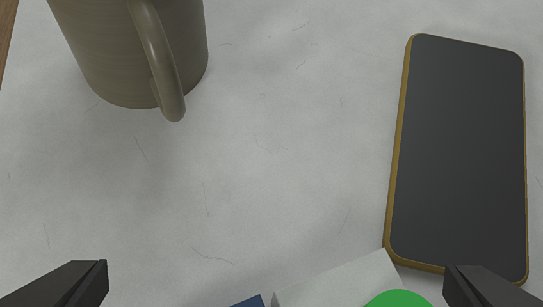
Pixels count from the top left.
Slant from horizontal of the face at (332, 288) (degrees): 0 deg
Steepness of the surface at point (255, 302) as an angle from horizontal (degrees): 0 deg
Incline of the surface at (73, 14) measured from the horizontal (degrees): 90 deg
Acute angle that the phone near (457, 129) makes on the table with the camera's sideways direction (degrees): 78 deg
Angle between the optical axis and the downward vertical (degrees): 27 deg
